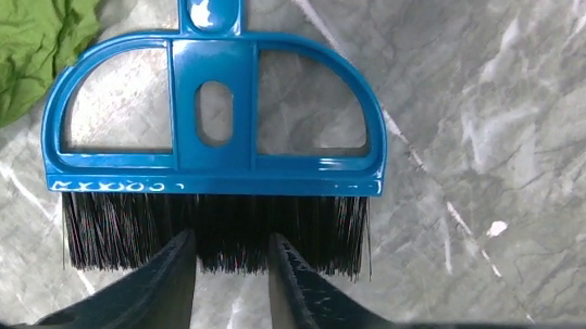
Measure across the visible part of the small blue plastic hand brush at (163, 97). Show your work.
True size ~ 10.0 cm
Edge pixels: (49, 94), (377, 103)
Size in pixels = sqrt((377 - 49)**2 + (103 - 94)**2) = 328 px
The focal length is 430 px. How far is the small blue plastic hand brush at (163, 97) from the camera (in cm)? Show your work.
Distance from the camera = focal length * true size / size in pixels = 430 * 10.0 / 328 = 13.1 cm
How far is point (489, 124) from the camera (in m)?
0.134
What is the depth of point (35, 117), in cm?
13.5
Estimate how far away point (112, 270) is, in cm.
15.7
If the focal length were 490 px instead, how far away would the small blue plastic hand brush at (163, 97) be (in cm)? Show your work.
Distance from the camera = focal length * true size / size in pixels = 490 * 10.0 / 328 = 14.9 cm
